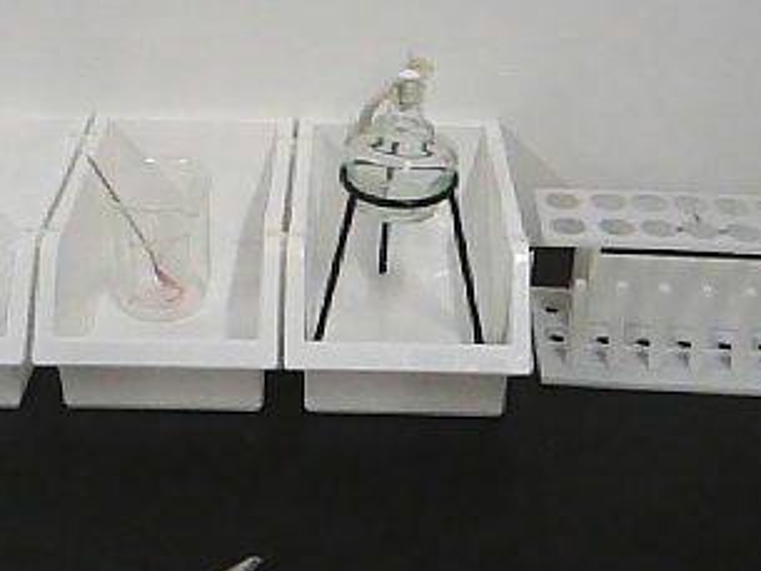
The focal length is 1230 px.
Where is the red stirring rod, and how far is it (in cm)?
(170, 280), 92.3 cm
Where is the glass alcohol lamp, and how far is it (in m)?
(400, 150), 0.861 m
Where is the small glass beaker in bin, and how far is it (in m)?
(165, 205), 0.963 m
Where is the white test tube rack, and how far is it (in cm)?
(684, 290), 86.1 cm
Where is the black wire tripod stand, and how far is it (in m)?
(450, 198), 0.957 m
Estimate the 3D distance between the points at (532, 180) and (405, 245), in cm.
11.3
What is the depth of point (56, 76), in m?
0.939
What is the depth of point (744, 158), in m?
0.955
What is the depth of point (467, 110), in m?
0.941
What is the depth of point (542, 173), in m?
0.961
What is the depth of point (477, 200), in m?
0.950
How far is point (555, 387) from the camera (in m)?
0.830
